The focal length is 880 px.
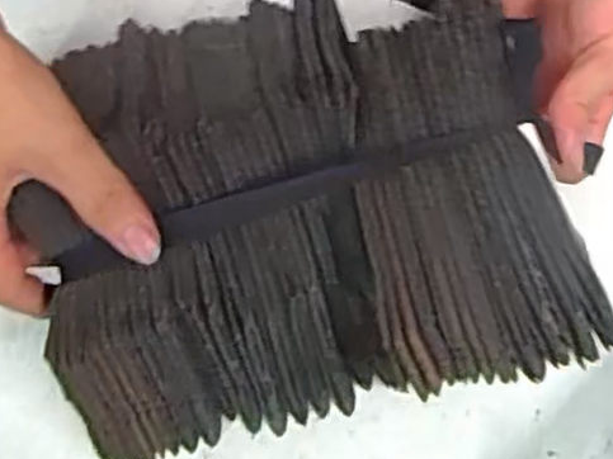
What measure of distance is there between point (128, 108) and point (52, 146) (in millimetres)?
45

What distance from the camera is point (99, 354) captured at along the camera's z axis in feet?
1.301

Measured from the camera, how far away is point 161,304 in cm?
38.9

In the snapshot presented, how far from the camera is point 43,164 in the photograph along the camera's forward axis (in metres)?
0.373

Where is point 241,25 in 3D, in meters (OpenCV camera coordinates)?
(-0.032, -0.101, 0.431)

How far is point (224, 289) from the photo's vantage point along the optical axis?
0.395 m

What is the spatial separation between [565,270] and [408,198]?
7.1 cm

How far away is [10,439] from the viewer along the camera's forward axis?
46.3 centimetres

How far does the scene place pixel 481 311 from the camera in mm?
362

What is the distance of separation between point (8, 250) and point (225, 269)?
0.320 feet

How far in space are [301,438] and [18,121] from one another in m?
0.212

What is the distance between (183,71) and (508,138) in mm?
153

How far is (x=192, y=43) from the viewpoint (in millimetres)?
421

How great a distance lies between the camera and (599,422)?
459 mm

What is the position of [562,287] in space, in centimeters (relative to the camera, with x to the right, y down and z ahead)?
(10.3, 2.3, 35.8)

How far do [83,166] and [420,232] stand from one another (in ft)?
0.479

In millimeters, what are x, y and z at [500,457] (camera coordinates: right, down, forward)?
(98, 114, 456)

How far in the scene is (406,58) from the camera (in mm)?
398
